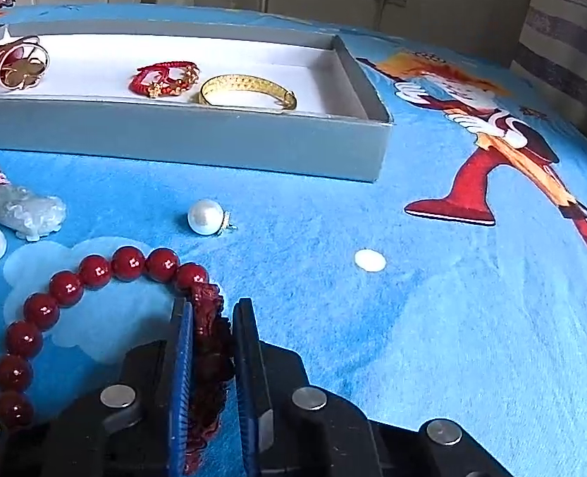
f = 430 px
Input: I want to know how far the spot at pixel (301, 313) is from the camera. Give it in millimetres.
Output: 144 mm
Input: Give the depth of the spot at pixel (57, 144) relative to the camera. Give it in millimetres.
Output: 189 mm
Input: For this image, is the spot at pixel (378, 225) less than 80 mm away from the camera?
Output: no
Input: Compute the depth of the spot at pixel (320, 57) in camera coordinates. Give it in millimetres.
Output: 329 mm
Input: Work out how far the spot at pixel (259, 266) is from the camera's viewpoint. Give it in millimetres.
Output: 158 mm
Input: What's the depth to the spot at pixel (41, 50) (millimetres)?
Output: 247 mm
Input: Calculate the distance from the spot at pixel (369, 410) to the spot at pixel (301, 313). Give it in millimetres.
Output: 41 mm
